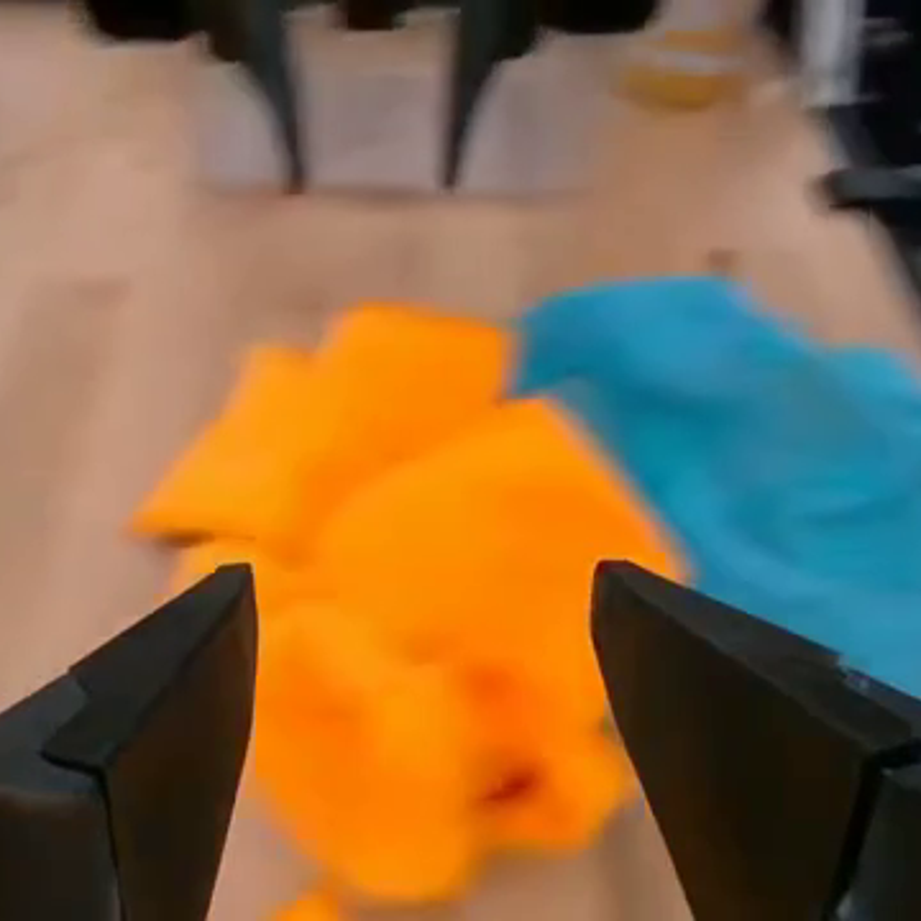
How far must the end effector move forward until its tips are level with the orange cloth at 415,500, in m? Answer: 0.143
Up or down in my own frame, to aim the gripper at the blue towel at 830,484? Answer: down
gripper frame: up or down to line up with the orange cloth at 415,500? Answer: down
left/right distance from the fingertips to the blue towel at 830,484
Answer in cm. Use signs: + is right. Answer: 16.0
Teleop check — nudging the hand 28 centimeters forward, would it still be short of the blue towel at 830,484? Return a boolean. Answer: False
